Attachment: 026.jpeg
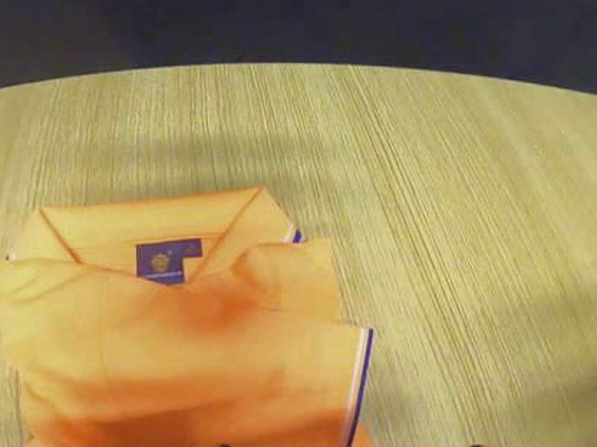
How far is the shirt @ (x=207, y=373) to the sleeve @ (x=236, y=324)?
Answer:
0.035 meters
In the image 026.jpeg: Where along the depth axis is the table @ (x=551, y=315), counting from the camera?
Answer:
0.284 meters
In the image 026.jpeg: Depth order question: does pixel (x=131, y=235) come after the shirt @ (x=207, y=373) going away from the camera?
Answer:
Yep
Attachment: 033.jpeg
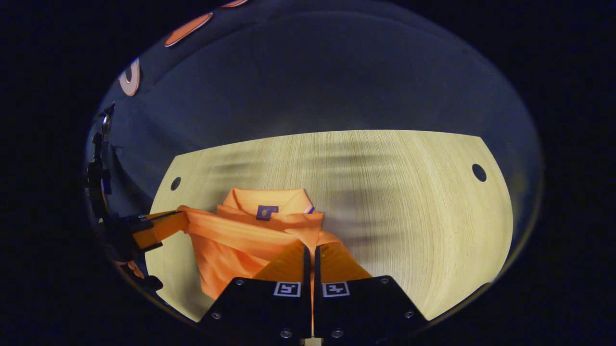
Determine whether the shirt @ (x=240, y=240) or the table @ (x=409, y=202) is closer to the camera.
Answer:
The shirt
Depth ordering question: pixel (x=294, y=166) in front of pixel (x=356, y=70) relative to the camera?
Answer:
Nope
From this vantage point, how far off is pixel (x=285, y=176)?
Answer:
0.302 meters
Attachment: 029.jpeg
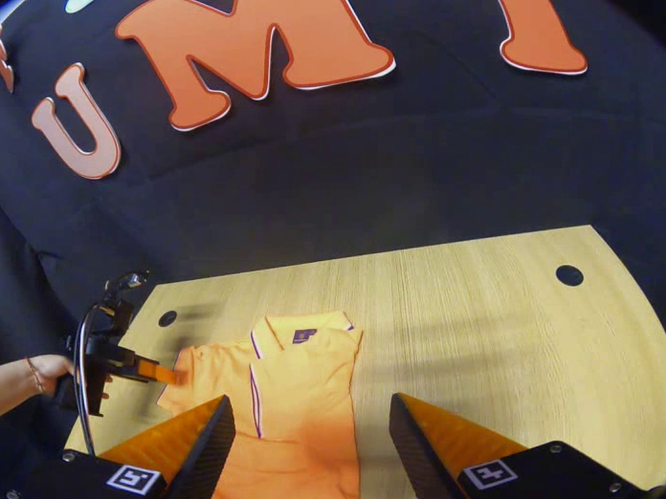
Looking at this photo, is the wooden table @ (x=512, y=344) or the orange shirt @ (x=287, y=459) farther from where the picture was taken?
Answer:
The wooden table
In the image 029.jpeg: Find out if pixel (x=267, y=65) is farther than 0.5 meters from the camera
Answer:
Nope
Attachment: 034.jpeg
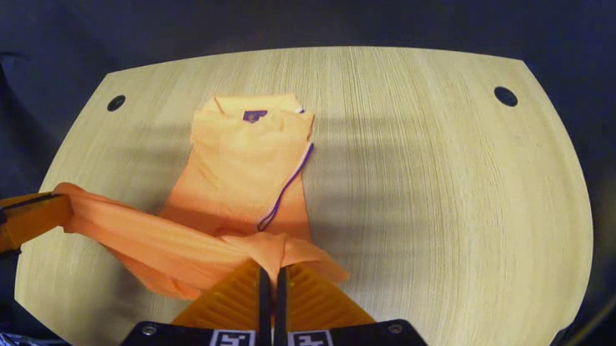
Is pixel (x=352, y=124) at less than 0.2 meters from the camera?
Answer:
Nope
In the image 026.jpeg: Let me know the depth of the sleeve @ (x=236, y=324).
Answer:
0.250 meters
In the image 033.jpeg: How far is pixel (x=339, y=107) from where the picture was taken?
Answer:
0.271 meters
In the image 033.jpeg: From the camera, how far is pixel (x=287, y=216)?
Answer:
0.244 meters
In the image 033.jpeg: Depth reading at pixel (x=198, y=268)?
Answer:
0.200 meters
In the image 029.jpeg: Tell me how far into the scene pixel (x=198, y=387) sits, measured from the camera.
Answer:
0.431 meters
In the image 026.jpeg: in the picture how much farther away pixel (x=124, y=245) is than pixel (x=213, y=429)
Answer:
0.055 meters
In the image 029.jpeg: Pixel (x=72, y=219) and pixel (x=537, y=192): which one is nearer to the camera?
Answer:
Pixel (x=537, y=192)
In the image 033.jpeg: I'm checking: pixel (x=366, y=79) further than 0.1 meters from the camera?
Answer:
Yep
